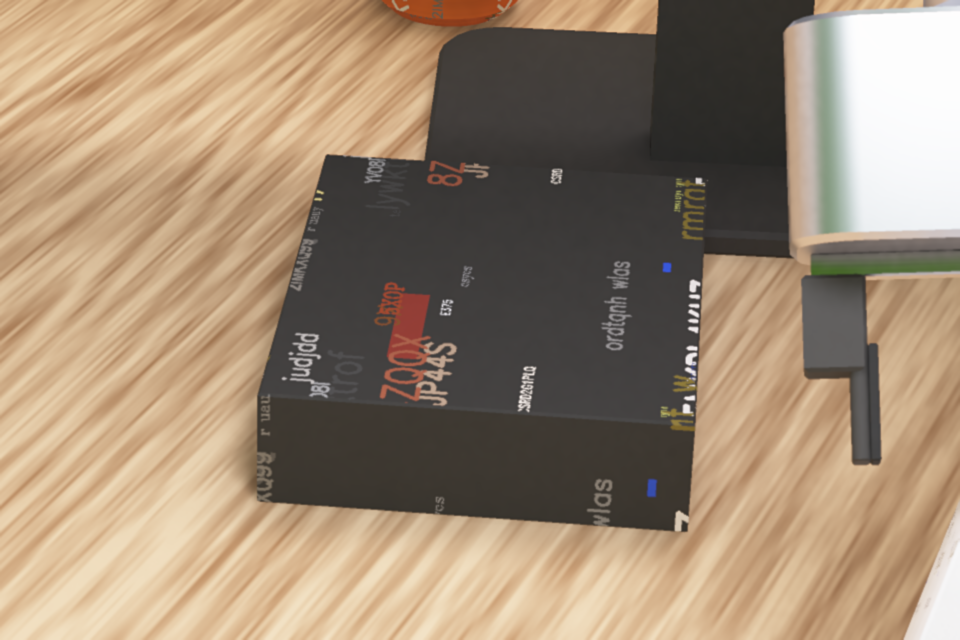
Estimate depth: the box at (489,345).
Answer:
1000 mm.
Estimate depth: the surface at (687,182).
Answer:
1102 mm.
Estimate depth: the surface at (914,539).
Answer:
982 mm.
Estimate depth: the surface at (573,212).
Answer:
1080 mm.
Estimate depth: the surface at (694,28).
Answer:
1155 mm.
